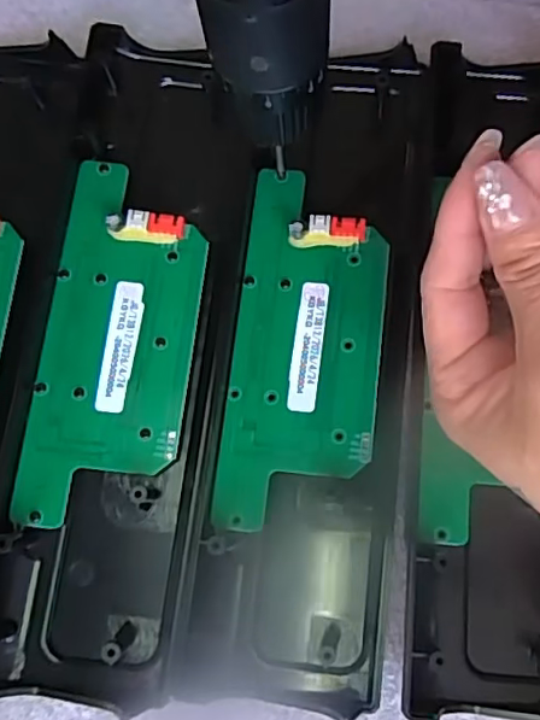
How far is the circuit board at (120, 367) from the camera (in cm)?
24.8
